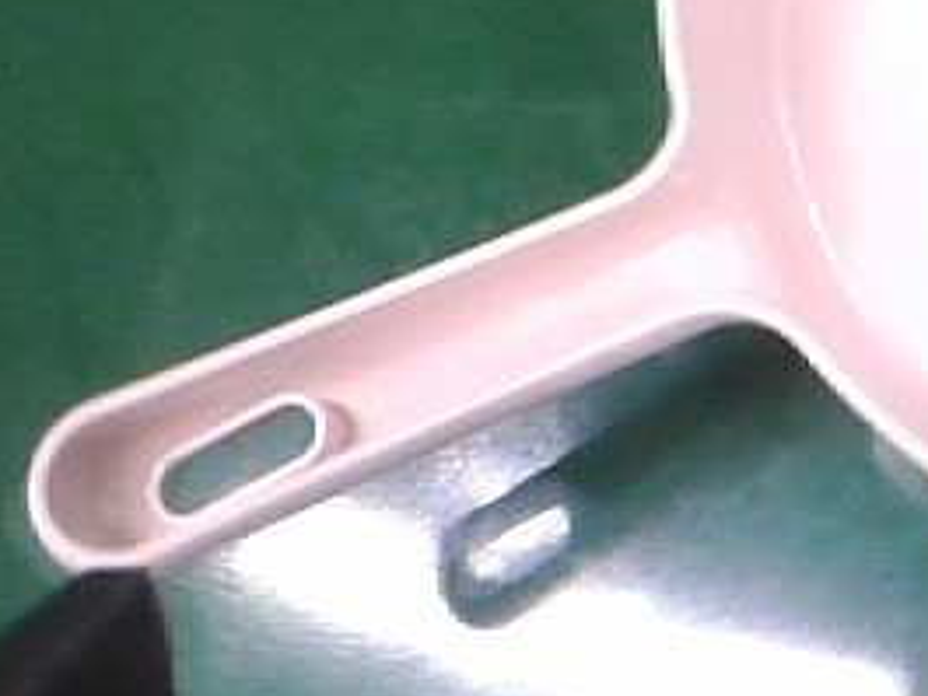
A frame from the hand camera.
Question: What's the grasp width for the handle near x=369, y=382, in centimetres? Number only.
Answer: 3

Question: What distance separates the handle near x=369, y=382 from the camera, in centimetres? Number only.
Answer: 30

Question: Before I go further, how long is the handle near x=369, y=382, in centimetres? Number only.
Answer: 12

